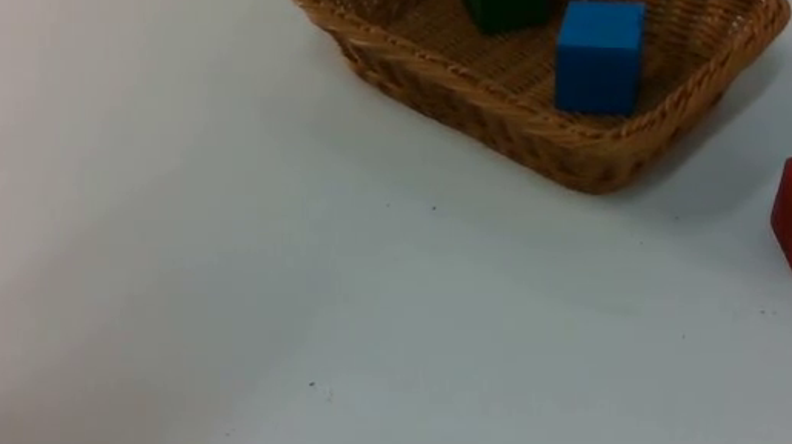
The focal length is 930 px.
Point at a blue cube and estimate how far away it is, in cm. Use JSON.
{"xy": [602, 36], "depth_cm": 57.7}
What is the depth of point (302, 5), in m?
0.63
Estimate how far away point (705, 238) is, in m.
0.54
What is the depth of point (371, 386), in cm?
49.3
